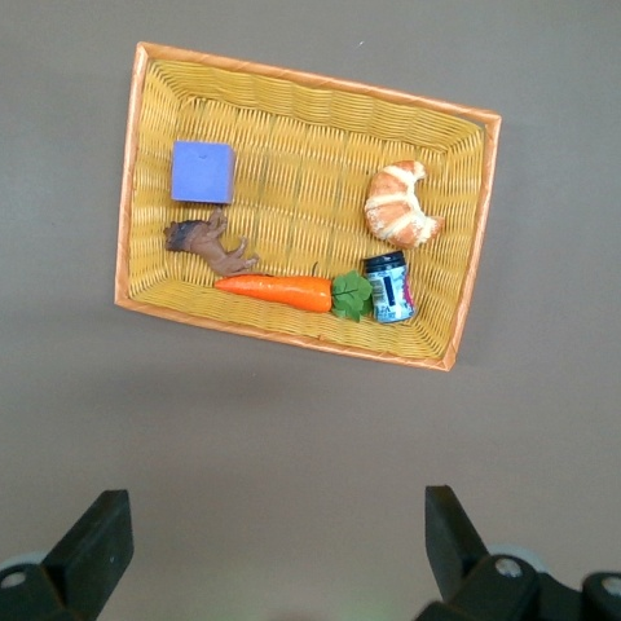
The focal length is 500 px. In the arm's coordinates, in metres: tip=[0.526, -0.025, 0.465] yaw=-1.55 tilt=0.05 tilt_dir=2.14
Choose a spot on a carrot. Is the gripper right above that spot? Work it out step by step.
Carrot: at (274, 290)
Going straight down, the gripper lands at: (317, 310)
Offset right in the image ≈ -0.051 m
Offset up in the image ≈ 0.024 m
Image right, in the arm's axes = (cos(yaw), sin(yaw)) = (cos(-1.55), sin(-1.55)) = (0.021, -1.000)
Image up, in the arm's axes = (-sin(yaw), cos(yaw)) = (1.000, 0.021)
Move = offset right × image right + offset up × image up = -0.051 × (0.021, -1.000) + 0.024 × (1.000, 0.021) = (0.023, 0.052) m
Target = tip + move = (0.526, -0.025) + (0.023, 0.052) = (0.549, 0.027) m
Distance to move = √(0.023² + 0.052²) = 0.057 m
Lined up (within 0.02 m)? 0.057 ≥ 0.02, so no
